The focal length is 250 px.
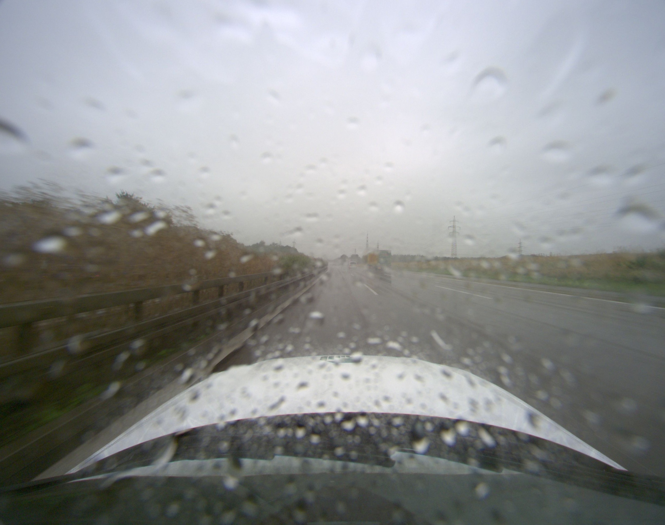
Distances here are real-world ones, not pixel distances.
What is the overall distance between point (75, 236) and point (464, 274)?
30.8 metres

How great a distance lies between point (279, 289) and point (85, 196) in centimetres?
889

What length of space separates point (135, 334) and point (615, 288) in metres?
19.5

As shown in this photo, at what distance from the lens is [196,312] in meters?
4.75

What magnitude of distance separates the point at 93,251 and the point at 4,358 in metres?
1.60

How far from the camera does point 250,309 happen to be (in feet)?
24.2

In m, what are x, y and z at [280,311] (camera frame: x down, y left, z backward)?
(1.59, 1.81, -7.91)

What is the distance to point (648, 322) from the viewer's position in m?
5.86

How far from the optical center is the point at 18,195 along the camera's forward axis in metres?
2.57

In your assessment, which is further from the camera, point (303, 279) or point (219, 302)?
point (303, 279)

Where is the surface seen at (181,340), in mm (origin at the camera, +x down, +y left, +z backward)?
(1351, 2701, -4307)

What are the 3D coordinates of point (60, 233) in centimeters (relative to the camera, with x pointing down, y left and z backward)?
(-32, 326, -293)

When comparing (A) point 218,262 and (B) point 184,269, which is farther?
(A) point 218,262

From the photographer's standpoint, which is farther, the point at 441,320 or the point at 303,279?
the point at 303,279

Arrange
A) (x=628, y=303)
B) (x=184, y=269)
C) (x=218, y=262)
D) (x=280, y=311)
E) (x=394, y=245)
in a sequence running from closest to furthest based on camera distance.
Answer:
(x=184, y=269), (x=218, y=262), (x=280, y=311), (x=628, y=303), (x=394, y=245)

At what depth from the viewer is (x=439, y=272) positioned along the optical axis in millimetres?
34520

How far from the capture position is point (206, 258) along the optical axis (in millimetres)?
5609

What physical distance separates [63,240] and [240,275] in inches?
168

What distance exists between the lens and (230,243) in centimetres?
741

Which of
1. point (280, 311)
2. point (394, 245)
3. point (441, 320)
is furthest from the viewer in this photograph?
point (394, 245)

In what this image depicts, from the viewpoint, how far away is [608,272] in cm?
1600

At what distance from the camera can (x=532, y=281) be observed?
18.1 metres

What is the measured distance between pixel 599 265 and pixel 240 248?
23.7 m
